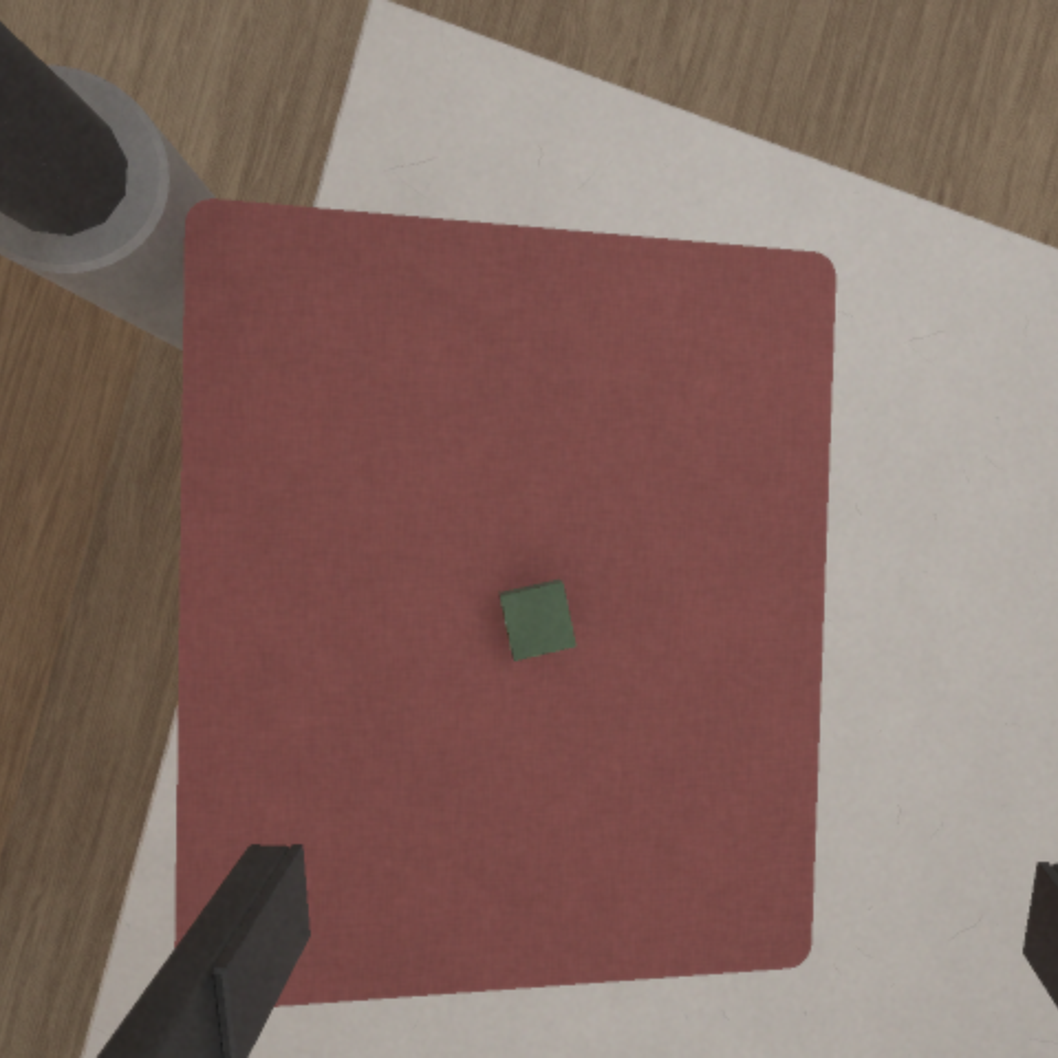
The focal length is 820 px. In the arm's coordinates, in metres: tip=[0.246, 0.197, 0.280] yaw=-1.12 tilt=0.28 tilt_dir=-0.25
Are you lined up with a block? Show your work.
Block: pixel (536, 620)
Spot straight below the gripper: (523, 611)
Error right in the image ≈ 0.007 m
Error up in the image ≈ -0.004 m
Image right, in the arm's axes = (cos(yaw), sin(yaw)) = (cos(-1.12), sin(-1.12)) = (0.436, -0.900)
Image up, in the arm's axes = (-sin(yaw), cos(yaw)) = (0.900, 0.436)
Move = error right · image right + error up · image up = 0.007 · (0.436, -0.900) + (-0.004) · (0.900, 0.436) = (-0.001, -0.008) m
Goal = tip + move = (0.246, 0.197) + (-0.001, -0.008) = (0.245, 0.189) m
Length of the move = √((-0.001)² + (-0.008)²) = 0.008 m
Lined up (within 0.02 m)? 0.008 < 0.02, so yes
